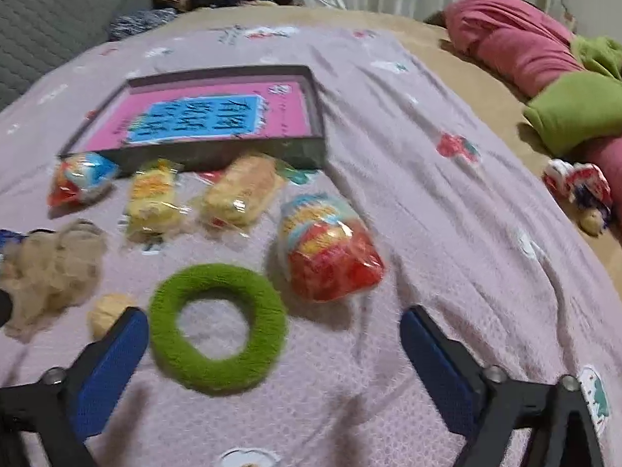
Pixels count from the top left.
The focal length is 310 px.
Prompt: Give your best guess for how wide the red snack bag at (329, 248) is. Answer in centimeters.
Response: Around 5.3 cm across.

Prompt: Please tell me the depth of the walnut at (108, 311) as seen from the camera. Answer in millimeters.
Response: Around 153 mm.

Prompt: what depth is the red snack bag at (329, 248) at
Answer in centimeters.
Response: Depth: 15.9 cm.

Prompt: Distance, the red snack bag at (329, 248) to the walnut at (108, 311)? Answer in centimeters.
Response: About 13.0 cm, straight-line.

